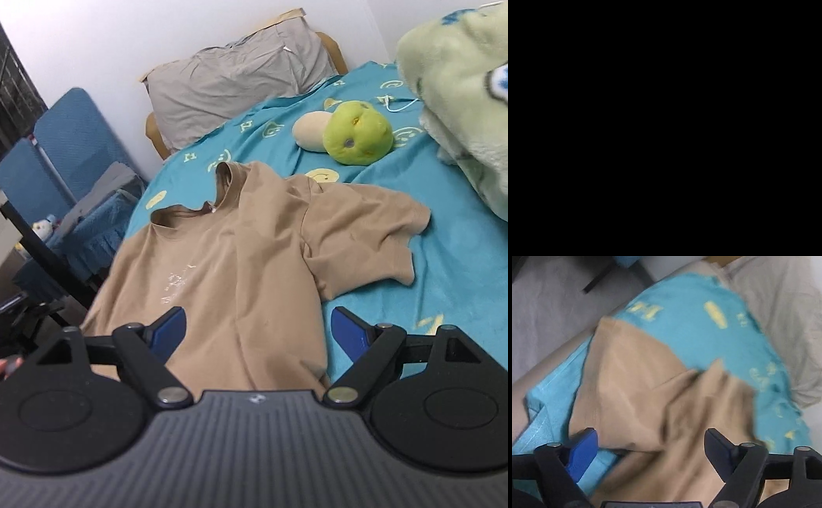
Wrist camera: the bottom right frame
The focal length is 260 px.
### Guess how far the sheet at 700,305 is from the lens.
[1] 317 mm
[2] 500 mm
[2]

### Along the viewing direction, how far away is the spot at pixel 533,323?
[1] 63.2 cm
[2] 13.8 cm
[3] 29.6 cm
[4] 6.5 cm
[1]

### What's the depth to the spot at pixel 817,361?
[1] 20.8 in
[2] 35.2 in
[2]

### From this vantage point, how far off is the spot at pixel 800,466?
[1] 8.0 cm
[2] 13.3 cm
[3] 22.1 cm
[1]

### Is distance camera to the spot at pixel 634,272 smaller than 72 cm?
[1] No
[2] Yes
[1]

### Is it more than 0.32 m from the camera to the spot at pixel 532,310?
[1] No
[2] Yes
[2]

